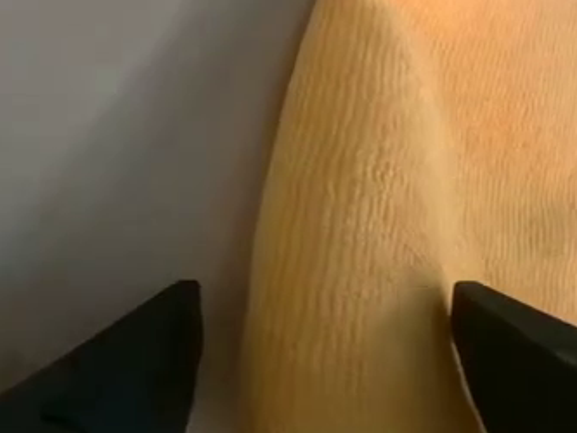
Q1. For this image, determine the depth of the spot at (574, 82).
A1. 16.2 centimetres

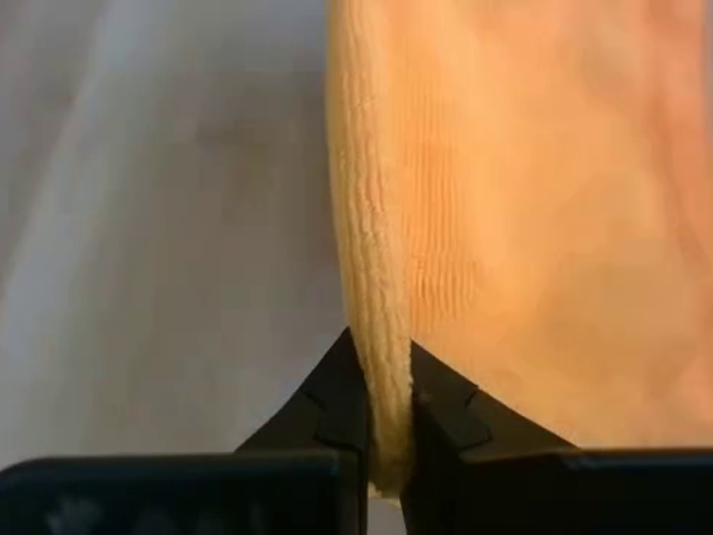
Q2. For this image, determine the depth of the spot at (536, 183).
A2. 16.8 centimetres

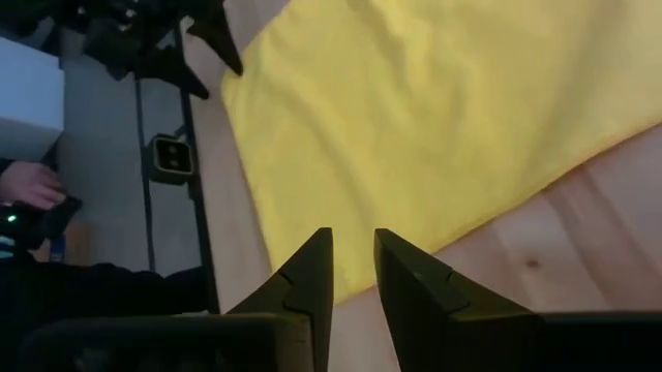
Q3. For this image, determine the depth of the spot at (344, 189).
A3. 27.7 centimetres

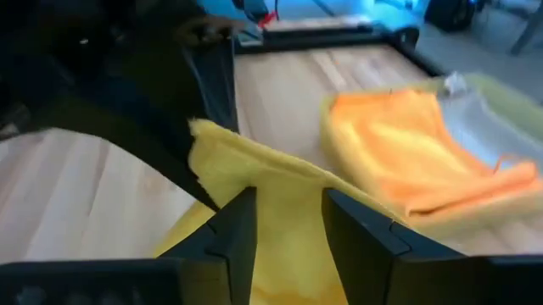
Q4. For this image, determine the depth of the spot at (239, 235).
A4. 6.9 centimetres

